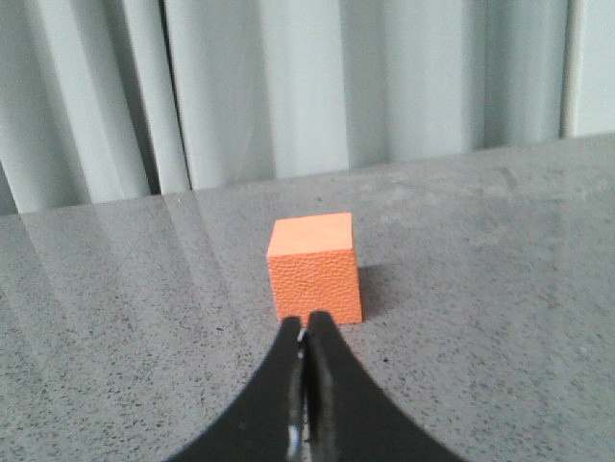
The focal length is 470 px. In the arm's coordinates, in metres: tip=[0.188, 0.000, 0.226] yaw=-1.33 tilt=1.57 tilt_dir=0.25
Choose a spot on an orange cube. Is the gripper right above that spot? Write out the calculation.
Orange cube: at (310, 254)
Going straight down, the gripper lands: below the image
Error right in the image ≈ -0.010 m
Error up in the image ≈ 0.184 m
Image right, in the arm's axes = (cos(yaw), sin(yaw)) = (cos(-1.33), sin(-1.33)) = (0.238, -0.971)
Image up, in the arm's axes = (-sin(yaw), cos(yaw)) = (0.971, 0.238)
Move = error right * image right + error up * image up = -0.010 * (0.238, -0.971) + 0.184 * (0.971, 0.238) = (0.176, 0.054) m
Target = tip + move = (0.188, 0.000) + (0.176, 0.054) = (0.364, 0.054) m
Distance to move = sqrt(0.176^2 + 0.054^2) = 0.184 m
Lined up (within 0.02 m)? 0.184 >= 0.02, so no
